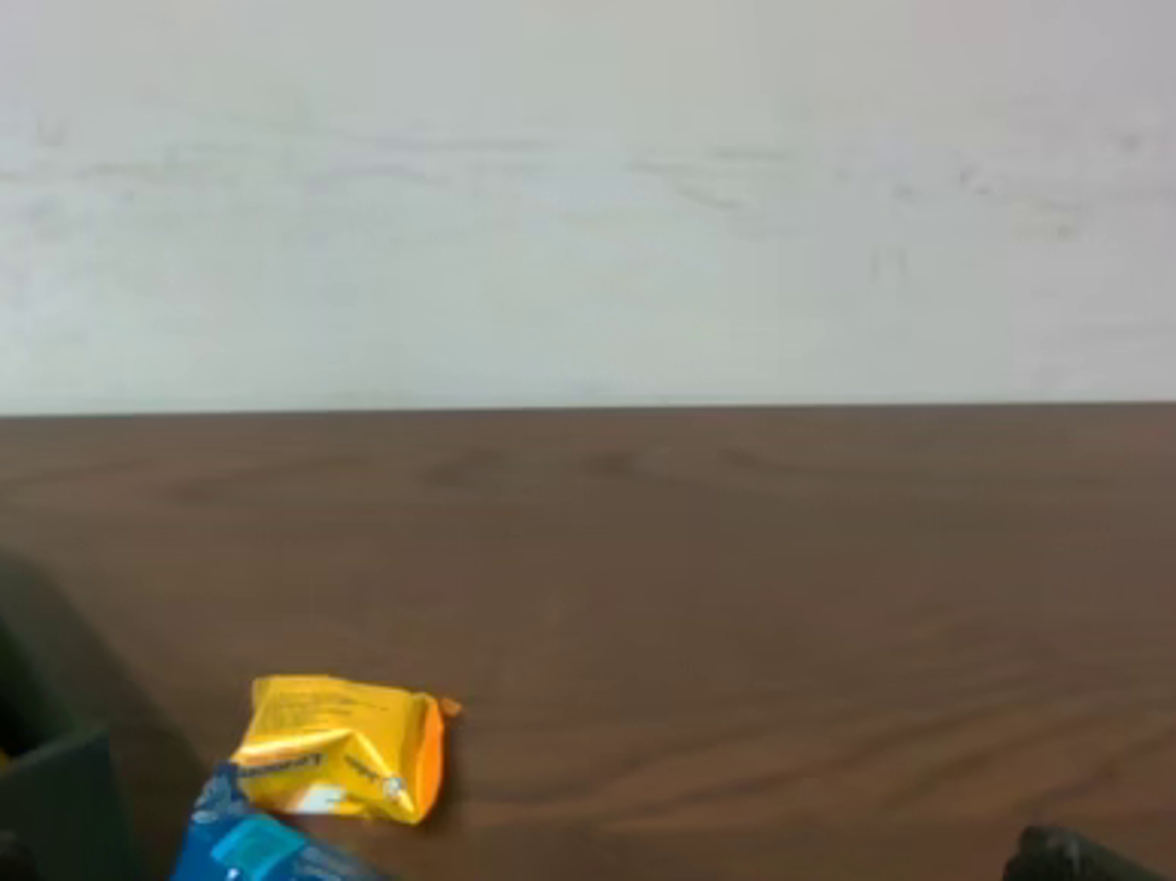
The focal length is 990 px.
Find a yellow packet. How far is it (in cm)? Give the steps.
Location: (335, 757)
Opposite edges: (248, 735), (440, 765)
Size in the image = √((440 − 248)² + (765 − 735)²) = 194 px
True size ≈ 6.1 cm
Depth = focal length × true size / size in the image = 990 × 6.1 / 194 = 31.1 cm
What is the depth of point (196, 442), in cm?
56.5
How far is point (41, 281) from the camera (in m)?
0.569
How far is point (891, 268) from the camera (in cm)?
58.3
